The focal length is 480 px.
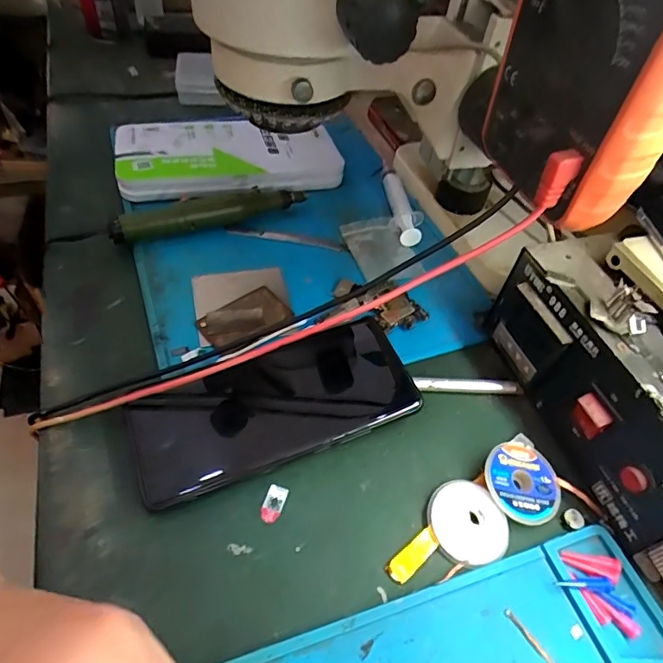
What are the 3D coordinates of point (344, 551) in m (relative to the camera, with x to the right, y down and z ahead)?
(0.007, 0.115, 0.254)

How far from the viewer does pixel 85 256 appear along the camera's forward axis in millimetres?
363

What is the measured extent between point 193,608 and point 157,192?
319 millimetres

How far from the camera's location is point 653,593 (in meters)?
0.252

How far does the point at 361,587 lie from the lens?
0.242m

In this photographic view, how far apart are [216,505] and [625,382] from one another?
221 millimetres

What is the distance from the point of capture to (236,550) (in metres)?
0.248

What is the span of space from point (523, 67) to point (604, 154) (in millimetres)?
61

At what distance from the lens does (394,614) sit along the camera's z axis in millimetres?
234

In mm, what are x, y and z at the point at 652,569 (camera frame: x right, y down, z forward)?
(166, 123, 251)

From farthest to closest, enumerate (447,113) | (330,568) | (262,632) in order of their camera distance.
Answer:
(447,113), (330,568), (262,632)

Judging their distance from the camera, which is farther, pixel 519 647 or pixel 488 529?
pixel 488 529

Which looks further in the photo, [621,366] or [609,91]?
[621,366]

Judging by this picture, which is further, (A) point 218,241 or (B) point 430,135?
(A) point 218,241

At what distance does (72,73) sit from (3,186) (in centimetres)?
32.0

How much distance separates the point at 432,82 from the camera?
30.5 centimetres

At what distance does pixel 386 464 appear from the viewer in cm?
28.6

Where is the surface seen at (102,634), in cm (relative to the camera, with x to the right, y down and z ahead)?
(-6.9, 9.1, 14.6)

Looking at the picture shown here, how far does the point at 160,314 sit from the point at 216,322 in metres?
0.040

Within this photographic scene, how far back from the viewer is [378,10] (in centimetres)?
22.7

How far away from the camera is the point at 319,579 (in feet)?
0.800

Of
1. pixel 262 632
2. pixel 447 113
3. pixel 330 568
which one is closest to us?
pixel 262 632

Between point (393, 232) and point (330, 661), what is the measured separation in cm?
30.2
